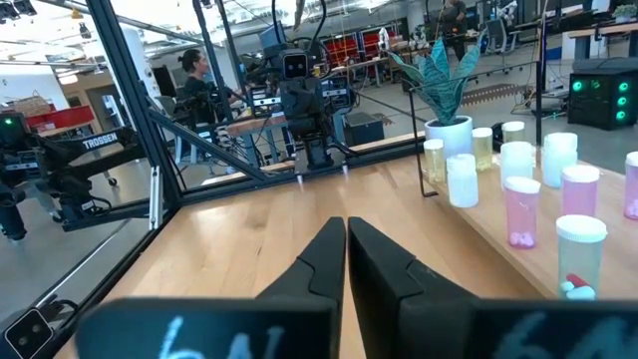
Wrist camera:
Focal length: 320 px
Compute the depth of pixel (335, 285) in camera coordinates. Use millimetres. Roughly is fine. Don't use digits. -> Sixty-two millimetres
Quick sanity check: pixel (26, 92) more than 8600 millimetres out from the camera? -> No
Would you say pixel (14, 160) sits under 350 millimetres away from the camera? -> No
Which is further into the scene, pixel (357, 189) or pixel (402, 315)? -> Pixel (357, 189)
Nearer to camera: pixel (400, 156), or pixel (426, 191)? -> Pixel (426, 191)
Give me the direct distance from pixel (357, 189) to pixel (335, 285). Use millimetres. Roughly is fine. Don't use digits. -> Five hundred eighty-one millimetres
